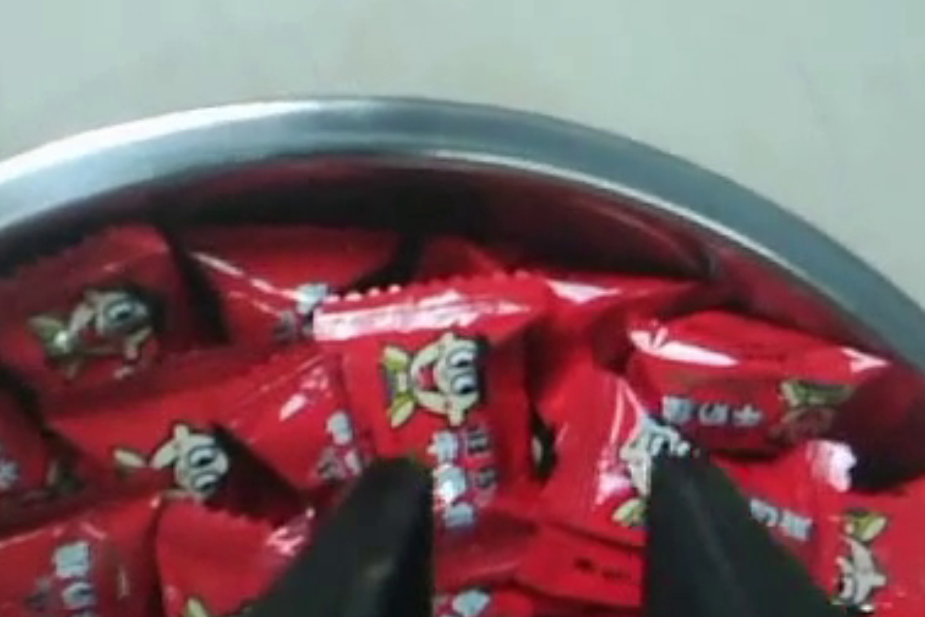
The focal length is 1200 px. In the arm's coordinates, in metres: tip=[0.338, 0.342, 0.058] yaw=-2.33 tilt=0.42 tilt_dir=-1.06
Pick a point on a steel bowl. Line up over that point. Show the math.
Steel bowl: at (571, 192)
Going straight down, the gripper lands at: (498, 474)
Offset right in the picture: about 0.009 m
Offset up in the picture: about 0.038 m
Picture right, in the arm's axes = (cos(yaw), sin(yaw)) = (cos(-2.33), sin(-2.33)) = (-0.688, -0.725)
Picture up, in the arm's axes = (-sin(yaw), cos(yaw)) = (0.725, -0.688)
Move = offset right * picture right + offset up * picture up = 0.009 * (-0.688, -0.725) + 0.038 * (0.725, -0.688) = (0.021, -0.033) m
New position = tip + move = (0.338, 0.342) + (0.021, -0.033) = (0.359, 0.309) m
Length of the move = sqrt(0.021^2 + (-0.033)^2) = 0.039 m
Lined up before moving (within 0.02 m)? 0.039 >= 0.02, so no
